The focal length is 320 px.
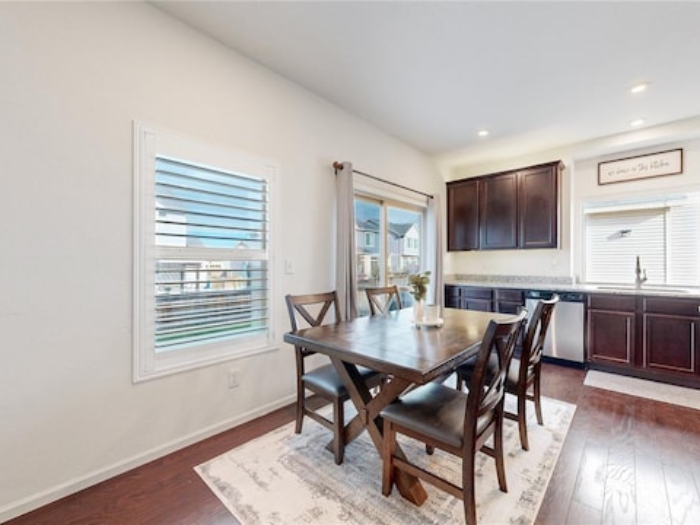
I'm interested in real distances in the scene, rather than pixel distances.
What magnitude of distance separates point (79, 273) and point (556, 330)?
14.2 feet

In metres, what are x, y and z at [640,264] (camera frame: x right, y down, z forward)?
(3.59, 0.03, 3.48)

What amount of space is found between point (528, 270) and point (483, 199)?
1.23 metres

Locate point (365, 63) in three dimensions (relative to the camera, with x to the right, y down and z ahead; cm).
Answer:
(15, -158, 253)

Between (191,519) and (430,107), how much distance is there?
3.59 meters

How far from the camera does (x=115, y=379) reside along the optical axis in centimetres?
206

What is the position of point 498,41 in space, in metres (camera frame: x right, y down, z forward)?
(1.07, -1.57, 2.14)

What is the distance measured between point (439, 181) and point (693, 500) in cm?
423

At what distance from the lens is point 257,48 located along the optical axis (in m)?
2.49

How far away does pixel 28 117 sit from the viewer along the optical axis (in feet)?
5.95

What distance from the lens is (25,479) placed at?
1.81 meters

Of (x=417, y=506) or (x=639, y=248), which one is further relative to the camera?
(x=639, y=248)

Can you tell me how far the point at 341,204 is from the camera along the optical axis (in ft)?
10.4

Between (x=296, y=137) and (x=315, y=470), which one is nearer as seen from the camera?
(x=315, y=470)

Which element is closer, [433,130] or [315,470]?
[315,470]

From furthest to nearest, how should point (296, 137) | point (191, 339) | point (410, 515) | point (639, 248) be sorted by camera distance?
point (639, 248) → point (296, 137) → point (191, 339) → point (410, 515)

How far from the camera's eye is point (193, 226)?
2.35 m

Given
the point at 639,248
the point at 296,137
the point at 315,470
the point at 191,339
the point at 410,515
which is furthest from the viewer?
the point at 639,248

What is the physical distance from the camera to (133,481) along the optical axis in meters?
1.97

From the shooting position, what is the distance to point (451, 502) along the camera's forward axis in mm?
1564

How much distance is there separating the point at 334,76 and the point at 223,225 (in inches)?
61.5

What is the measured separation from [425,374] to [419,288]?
97cm

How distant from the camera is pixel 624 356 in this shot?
303 centimetres
